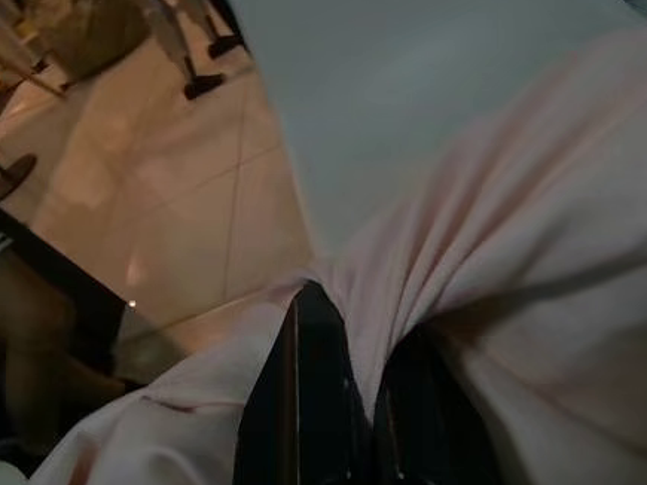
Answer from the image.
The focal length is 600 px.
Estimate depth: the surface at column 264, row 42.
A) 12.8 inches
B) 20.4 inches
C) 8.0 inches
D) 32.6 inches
D)
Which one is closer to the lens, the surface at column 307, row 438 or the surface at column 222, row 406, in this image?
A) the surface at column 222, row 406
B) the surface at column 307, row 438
B)
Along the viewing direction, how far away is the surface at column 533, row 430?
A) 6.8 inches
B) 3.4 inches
B)
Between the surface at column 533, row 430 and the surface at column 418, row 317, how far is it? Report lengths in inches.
0.9 inches.
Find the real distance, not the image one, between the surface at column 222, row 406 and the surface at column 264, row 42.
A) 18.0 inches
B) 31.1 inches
B)
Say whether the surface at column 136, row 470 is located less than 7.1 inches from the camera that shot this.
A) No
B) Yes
B)
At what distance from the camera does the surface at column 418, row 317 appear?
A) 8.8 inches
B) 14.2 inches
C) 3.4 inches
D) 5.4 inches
C)
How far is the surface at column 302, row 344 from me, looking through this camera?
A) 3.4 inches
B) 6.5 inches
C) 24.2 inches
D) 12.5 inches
A)
